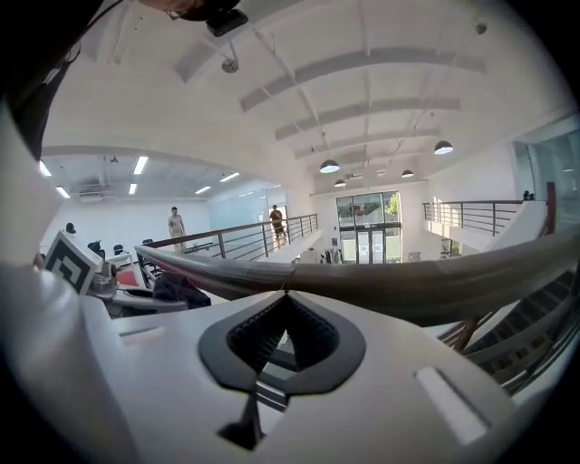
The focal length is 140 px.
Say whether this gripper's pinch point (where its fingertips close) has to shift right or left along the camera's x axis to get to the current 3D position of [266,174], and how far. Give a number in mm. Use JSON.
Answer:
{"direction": "left", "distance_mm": 465}

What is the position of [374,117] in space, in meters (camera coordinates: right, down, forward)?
(1.901, -2.506, 2.256)

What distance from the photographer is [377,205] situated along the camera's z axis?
512.3cm

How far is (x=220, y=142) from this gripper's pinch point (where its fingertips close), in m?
2.280

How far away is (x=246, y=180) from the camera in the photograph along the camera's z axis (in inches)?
178.40

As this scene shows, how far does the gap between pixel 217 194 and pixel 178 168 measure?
6.225 ft

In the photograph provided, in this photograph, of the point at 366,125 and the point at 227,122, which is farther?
the point at 366,125

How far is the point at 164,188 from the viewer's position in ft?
12.651

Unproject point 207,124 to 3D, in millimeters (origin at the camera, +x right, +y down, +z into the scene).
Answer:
(-1121, -1434, 1435)

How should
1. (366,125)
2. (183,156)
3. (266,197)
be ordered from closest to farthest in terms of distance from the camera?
(183,156) < (366,125) < (266,197)

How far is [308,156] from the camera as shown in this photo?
3.874m

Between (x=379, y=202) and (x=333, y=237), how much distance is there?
248.6 cm

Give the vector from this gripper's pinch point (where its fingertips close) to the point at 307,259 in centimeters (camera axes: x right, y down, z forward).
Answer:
(84.2, 131.9, 605.7)

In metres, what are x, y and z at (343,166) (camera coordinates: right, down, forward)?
(1.967, -2.329, 4.600)

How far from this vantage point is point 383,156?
373.2cm

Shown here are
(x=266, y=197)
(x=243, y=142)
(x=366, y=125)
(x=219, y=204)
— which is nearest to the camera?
(x=243, y=142)

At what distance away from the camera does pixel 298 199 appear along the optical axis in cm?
457.7

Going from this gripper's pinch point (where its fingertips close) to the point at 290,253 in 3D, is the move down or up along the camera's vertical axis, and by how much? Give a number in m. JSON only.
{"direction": "down", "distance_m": 0.499}

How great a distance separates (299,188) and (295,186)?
29.7 cm

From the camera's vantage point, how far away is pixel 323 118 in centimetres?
240.8

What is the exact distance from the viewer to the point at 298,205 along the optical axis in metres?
4.553

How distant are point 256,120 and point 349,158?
3357 mm

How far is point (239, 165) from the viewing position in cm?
205.8

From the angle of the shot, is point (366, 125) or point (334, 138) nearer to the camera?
point (366, 125)

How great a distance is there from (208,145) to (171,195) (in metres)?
4.239

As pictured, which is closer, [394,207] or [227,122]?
[227,122]

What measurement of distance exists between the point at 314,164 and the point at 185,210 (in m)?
5.400
